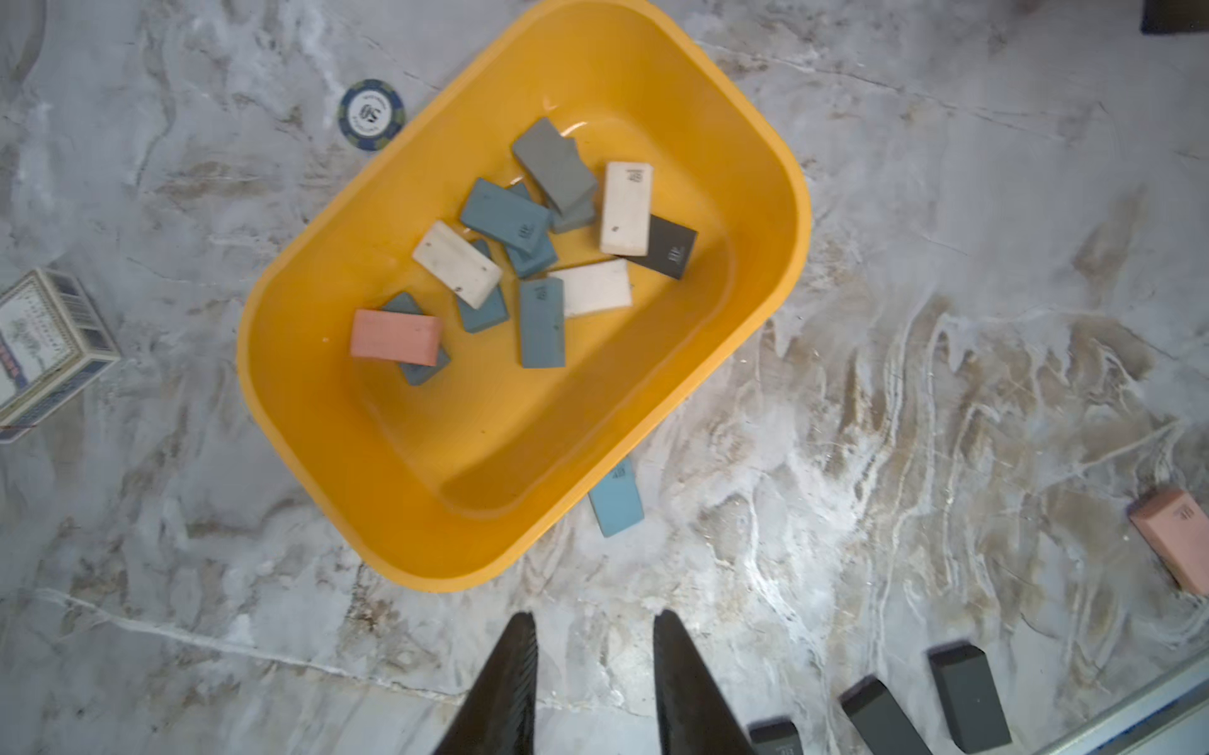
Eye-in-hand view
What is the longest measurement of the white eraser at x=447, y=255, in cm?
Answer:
Roughly 4.7 centimetres.
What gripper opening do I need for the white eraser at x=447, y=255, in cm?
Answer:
Roughly 2.4 centimetres.
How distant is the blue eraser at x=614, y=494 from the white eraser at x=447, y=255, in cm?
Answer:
Roughly 15.3 centimetres.
